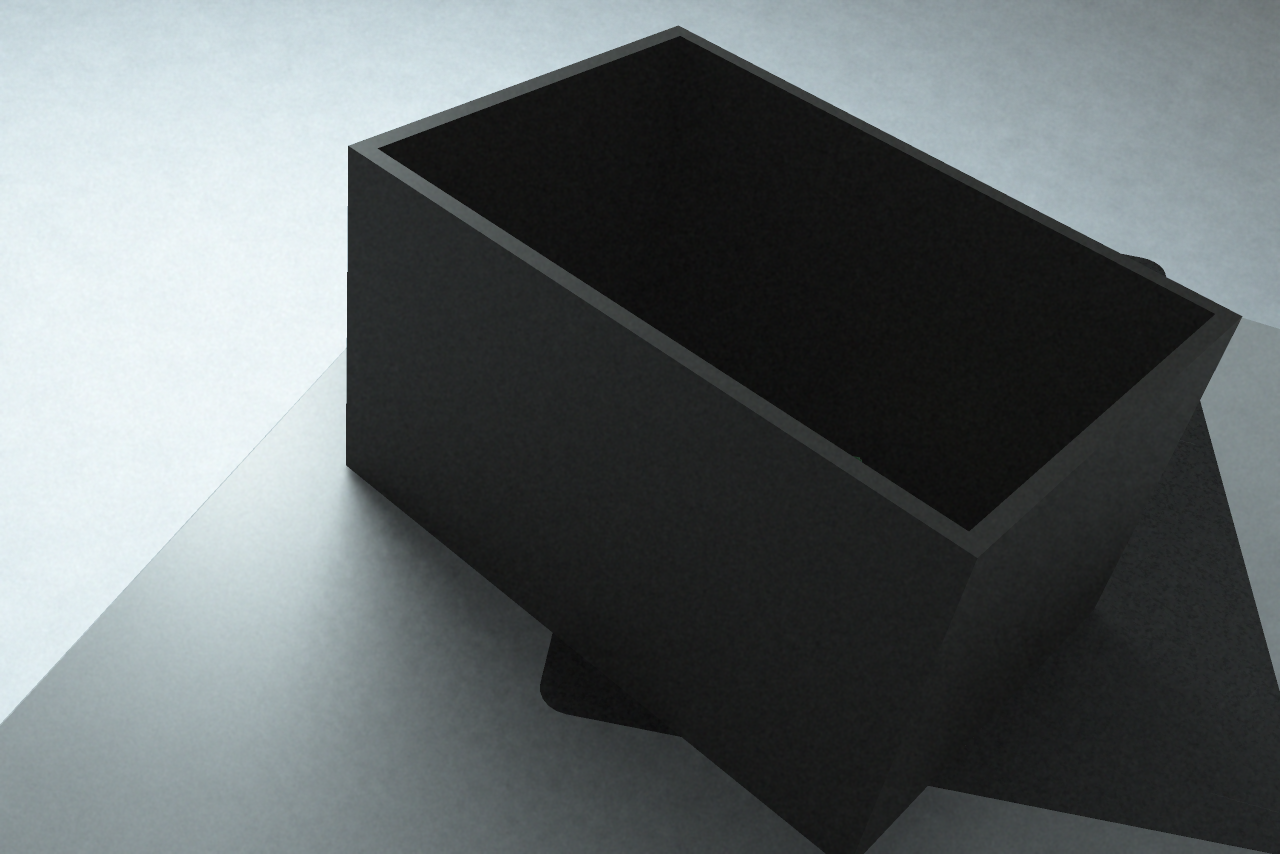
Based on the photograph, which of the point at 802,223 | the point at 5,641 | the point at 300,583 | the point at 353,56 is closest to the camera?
the point at 300,583

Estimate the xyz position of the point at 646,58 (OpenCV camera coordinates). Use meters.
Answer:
(0.004, -0.223, 0.863)

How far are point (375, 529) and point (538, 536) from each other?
123 millimetres

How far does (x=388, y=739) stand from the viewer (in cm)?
72.0

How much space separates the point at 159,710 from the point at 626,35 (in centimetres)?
228.9

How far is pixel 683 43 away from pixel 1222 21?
9.312 ft

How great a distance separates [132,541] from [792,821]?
1.127 meters

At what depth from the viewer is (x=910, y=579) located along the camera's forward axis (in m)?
0.587

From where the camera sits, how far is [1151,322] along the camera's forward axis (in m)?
0.744

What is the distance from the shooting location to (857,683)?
0.636 metres

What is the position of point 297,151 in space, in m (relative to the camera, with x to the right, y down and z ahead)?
(-0.554, -0.446, 2.310)

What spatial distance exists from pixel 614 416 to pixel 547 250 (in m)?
0.247

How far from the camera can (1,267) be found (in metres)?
1.974

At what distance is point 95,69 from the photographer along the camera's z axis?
2.419 m

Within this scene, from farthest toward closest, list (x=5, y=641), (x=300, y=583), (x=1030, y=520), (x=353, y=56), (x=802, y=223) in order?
1. (x=353, y=56)
2. (x=5, y=641)
3. (x=802, y=223)
4. (x=300, y=583)
5. (x=1030, y=520)

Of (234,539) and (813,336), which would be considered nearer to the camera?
(234,539)

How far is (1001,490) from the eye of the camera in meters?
0.857

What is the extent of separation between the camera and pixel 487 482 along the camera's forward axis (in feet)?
2.524

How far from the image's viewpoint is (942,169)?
0.794 meters

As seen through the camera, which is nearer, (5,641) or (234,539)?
(234,539)

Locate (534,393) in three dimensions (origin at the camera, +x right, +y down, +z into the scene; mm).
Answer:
(-52, -17, 707)

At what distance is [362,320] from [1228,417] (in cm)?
63.0

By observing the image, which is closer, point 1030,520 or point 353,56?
point 1030,520
